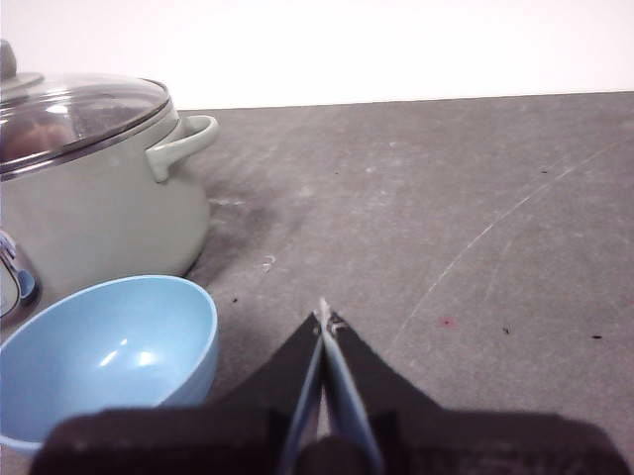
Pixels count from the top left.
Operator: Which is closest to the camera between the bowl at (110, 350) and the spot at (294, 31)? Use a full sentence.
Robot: Looking at the bowl at (110, 350) and the spot at (294, 31), the camera sits closer to the bowl at (110, 350).
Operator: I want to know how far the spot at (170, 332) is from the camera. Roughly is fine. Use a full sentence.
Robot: Measured from the camera, the spot at (170, 332) is 11 in away.
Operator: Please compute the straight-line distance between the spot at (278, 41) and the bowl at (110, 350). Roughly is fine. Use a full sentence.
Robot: Measured point to point, the spot at (278, 41) and the bowl at (110, 350) are 24 in apart.
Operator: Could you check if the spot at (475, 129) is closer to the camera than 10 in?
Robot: no
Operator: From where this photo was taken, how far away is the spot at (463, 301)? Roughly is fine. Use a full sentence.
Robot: By my estimate, the spot at (463, 301) is 12 in from the camera.
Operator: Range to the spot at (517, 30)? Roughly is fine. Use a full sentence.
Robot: The z-distance from the camera to the spot at (517, 30) is 26 in.
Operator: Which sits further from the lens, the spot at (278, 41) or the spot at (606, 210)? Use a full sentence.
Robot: When the spot at (606, 210) and the spot at (278, 41) are compared by camera distance, the farther is the spot at (278, 41).
